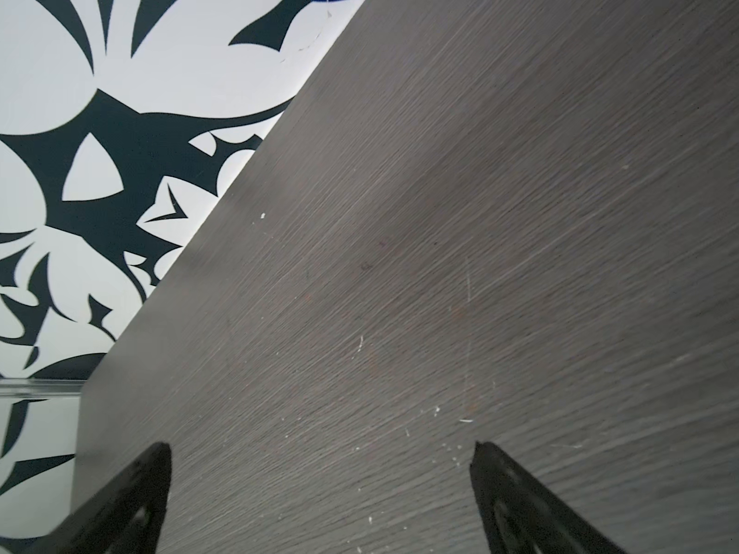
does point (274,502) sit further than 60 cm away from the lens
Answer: no
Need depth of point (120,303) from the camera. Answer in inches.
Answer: Approximately 22.2 in.
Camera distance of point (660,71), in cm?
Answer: 18.9 cm from the camera.
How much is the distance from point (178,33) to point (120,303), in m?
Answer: 0.486 m or so.
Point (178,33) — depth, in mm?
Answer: About 322 mm from the camera.
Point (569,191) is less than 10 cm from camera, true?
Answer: no
